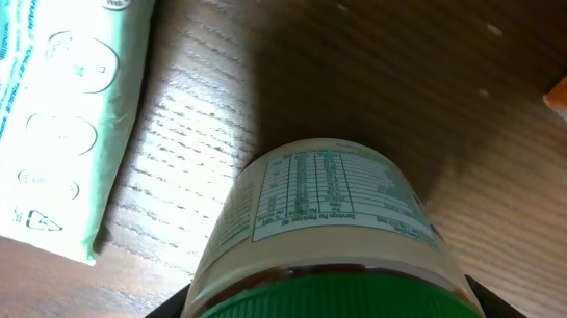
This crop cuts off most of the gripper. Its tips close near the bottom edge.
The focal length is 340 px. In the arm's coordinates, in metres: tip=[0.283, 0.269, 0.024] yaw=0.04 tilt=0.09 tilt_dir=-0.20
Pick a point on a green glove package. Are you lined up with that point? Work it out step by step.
Green glove package: at (70, 42)
Where the gripper would land: (316, 236)
Offset right in the image: about -0.048 m
Offset up in the image: about 0.069 m
Image right, in the arm's axes = (cos(yaw), sin(yaw)) = (cos(0.04), sin(0.04)) = (0.999, 0.040)
Image up, in the arm's axes = (-sin(yaw), cos(yaw)) = (-0.040, 0.999)
Move = offset right * image right + offset up * image up = -0.048 * (0.999, 0.040) + 0.069 * (-0.040, 0.999) = (-0.051, 0.067) m
Target = tip + move = (0.283, 0.269) + (-0.051, 0.067) = (0.232, 0.336) m
Distance to move = sqrt((-0.051)^2 + 0.067^2) = 0.084 m
Lined up (within 0.02 m)? 0.084 >= 0.02, so no
